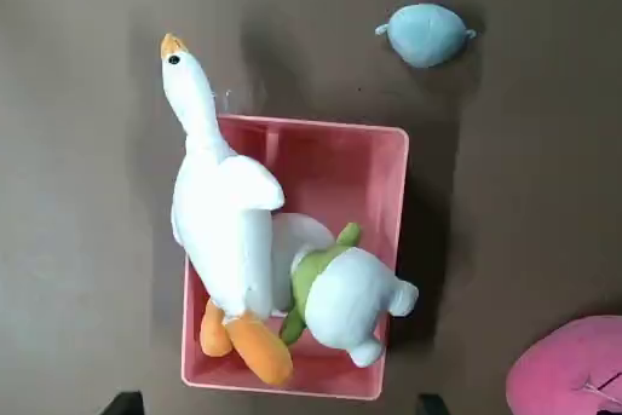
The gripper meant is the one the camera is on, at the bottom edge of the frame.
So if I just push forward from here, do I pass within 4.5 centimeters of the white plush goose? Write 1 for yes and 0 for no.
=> 0
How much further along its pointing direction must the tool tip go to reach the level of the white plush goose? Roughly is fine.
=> 30 centimeters
